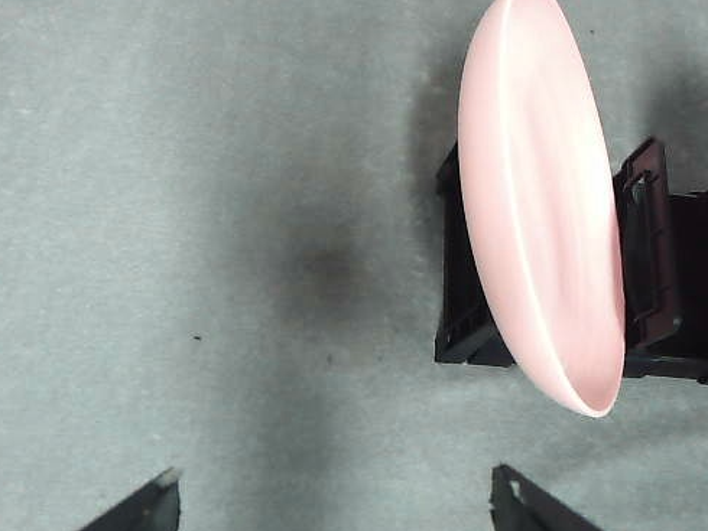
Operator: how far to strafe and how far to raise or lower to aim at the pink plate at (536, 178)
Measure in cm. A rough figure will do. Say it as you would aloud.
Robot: right by eleven centimetres, then up by two centimetres
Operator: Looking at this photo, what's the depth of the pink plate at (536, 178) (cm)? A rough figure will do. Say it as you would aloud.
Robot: thirty-six centimetres
